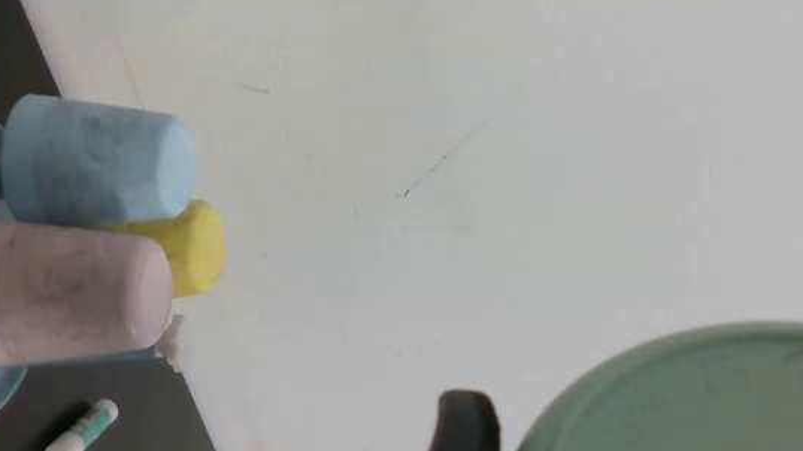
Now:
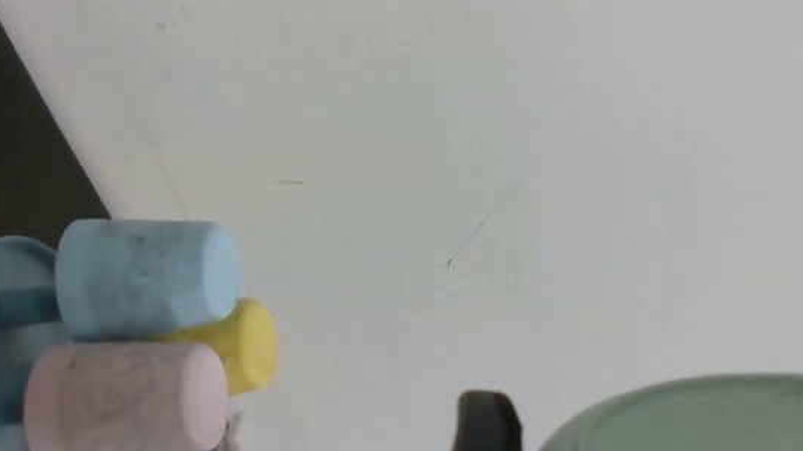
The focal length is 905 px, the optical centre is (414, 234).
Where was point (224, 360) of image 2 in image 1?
[171, 260]
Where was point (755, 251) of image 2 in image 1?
[712, 218]
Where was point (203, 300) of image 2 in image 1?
[156, 195]
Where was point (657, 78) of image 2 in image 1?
[644, 29]
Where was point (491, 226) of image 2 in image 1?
[456, 160]
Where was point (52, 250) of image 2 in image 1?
[0, 124]
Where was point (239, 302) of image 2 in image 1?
[192, 203]
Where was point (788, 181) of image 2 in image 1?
[756, 151]
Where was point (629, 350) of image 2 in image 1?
[574, 301]
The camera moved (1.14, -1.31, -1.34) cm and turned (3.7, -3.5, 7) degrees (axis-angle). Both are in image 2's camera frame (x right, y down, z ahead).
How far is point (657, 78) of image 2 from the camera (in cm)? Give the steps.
In image 1: (644, 29)
Lens distortion: small
Without the rotation = (644, 29) rotated by (-3.7, 3.5, -7) degrees = (677, 57)
Disparity in y = 57 - 78 = -21 px
Pixels from centre = 57 - 234 = -177 px
Depth = (focal length × move down - pixels from centre × move ahead) / disparity = (905 × (-1.31) - (-177) × (-1.34)) / (-21) = (-1185.55 - 237.18) / (-21) = -1422.73 / (-21) = 67.7 cm
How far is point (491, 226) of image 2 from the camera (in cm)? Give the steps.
In image 1: (456, 160)
Lens distortion: small
Without the rotation = (456, 160) rotated by (-3.7, 3.5, -7) degrees = (505, 210)
Disparity in y = 210 - 226 = -16 px
Pixels from centre = 210 - 234 = -24 px
Depth = (focal length × move down - pixels from centre × move ahead) / disparity = (905 × (-1.31) - (-24) × (-1.34)) / (-16) = (-1185.55 - 32.16) / (-16) = -1217.71 / (-16) = 76.1 cm
